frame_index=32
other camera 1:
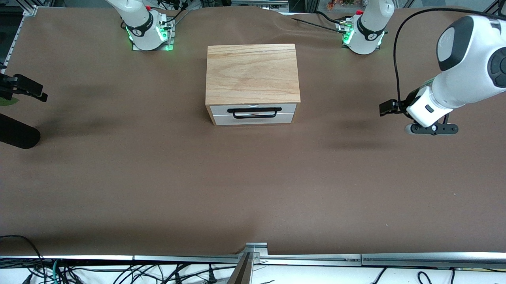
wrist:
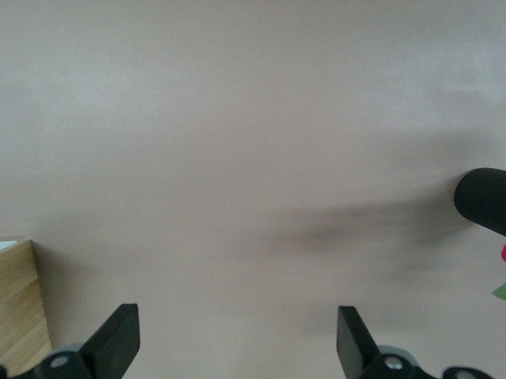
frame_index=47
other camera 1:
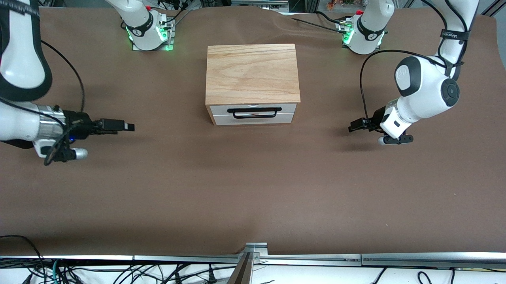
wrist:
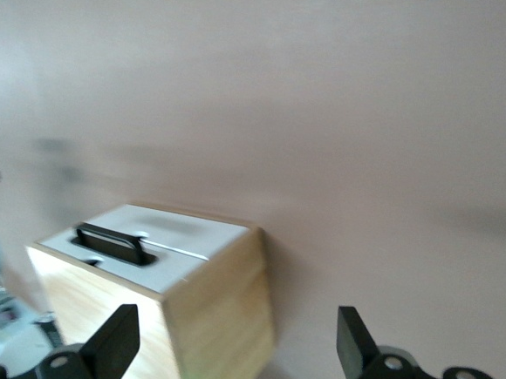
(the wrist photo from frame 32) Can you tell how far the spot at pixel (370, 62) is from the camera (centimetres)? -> 53.2
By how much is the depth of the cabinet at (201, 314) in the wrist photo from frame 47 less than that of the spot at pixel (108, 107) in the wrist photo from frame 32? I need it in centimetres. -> 11.1
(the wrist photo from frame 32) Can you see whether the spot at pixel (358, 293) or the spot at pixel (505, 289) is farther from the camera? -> spot at pixel (358, 293)
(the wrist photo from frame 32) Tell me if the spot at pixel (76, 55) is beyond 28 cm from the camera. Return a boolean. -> true
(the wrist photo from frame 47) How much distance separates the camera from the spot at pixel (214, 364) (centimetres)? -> 48.0
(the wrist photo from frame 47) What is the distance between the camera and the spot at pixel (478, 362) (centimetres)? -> 39.9
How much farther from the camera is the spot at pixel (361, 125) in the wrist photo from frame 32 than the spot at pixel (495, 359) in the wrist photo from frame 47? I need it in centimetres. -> 16.6
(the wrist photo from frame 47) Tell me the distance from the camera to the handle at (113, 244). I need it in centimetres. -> 49.8
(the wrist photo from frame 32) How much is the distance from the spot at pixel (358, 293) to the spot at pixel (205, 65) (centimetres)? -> 47.7
